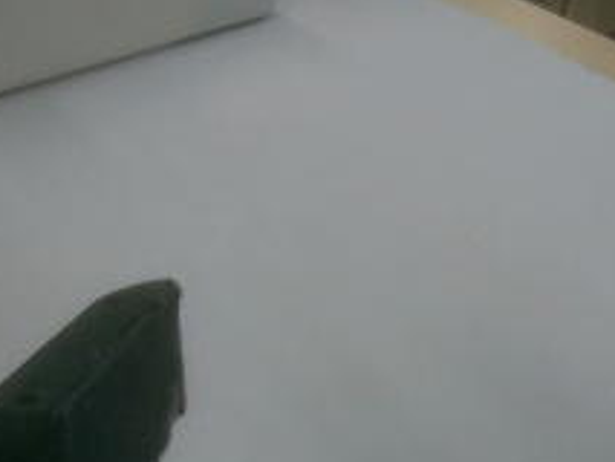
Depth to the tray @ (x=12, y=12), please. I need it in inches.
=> 13.2
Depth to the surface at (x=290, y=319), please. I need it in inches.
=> 9.7
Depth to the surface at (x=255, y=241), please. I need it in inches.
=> 11.0
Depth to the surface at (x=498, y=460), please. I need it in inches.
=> 7.9
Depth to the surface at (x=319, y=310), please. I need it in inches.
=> 9.8
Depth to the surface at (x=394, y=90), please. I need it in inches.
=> 14.7
